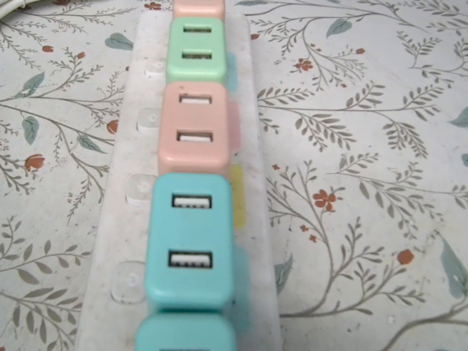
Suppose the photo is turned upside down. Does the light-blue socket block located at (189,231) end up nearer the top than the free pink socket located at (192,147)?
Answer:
Yes
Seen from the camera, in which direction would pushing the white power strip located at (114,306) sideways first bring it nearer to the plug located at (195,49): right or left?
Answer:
Right
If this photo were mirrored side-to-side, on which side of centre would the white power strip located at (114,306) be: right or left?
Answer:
Right
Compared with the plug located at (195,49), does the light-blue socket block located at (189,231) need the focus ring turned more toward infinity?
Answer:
No
